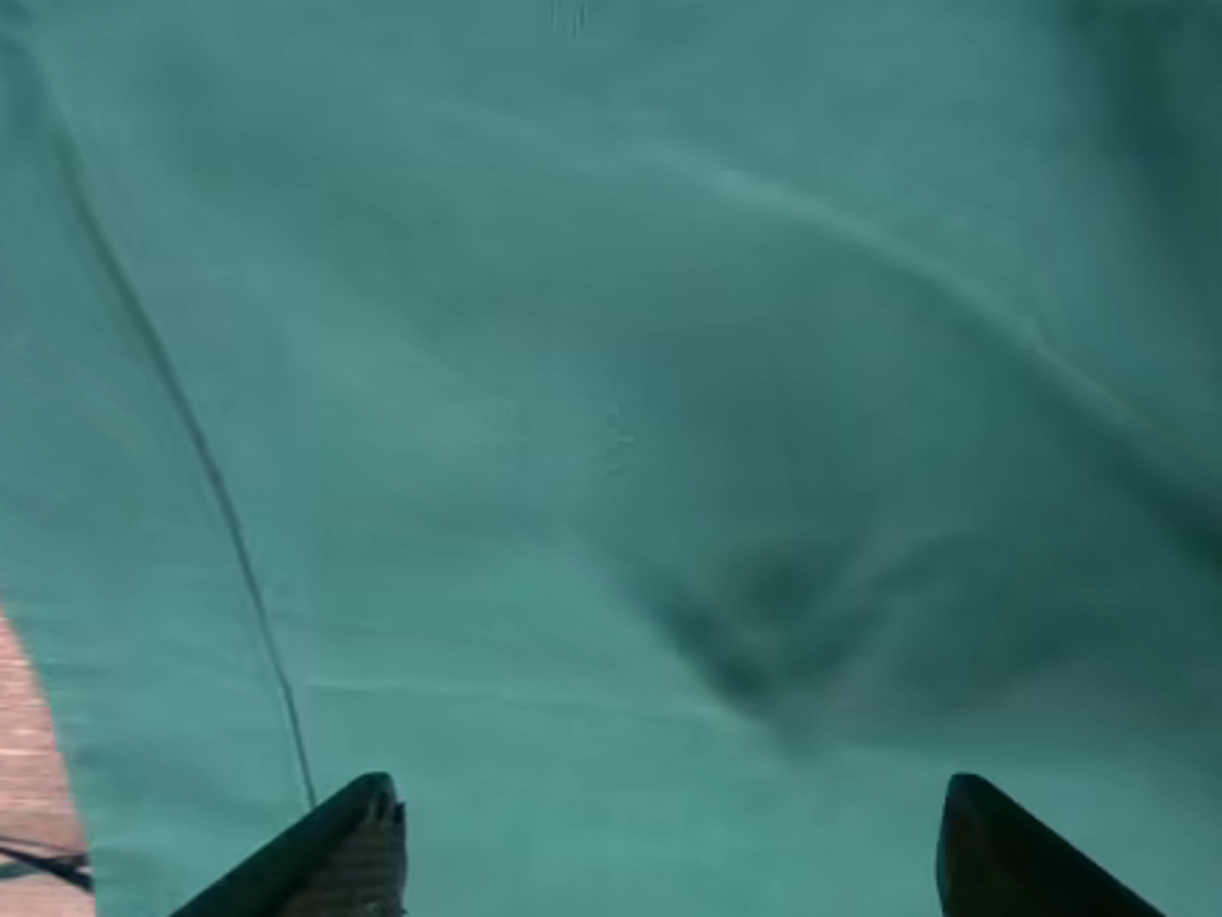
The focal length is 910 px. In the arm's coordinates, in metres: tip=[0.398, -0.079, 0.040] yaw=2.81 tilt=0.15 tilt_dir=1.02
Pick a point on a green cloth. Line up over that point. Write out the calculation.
Green cloth: at (666, 415)
Where the gripper would land: (684, 535)
Offset right in the picture ≈ -0.003 m
Offset up in the picture ≈ 0.020 m
Picture right, in the arm's axes = (cos(yaw), sin(yaw)) = (cos(2.81), sin(2.81)) = (-0.946, 0.326)
Picture up, in the arm's axes = (-sin(yaw), cos(yaw)) = (-0.326, -0.946)
Move = offset right · picture right + offset up · picture up = -0.003 · (-0.946, 0.326) + 0.020 · (-0.326, -0.946) = (-0.004, -0.020) m
Goal = tip + move = (0.398, -0.079) + (-0.004, -0.020) = (0.394, -0.099) m
Distance to move = √((-0.004)² + (-0.020)²) = 0.02040 m
Lined up to begin with (within 0.02 m)? 0.02040 ≥ 0.02, so no
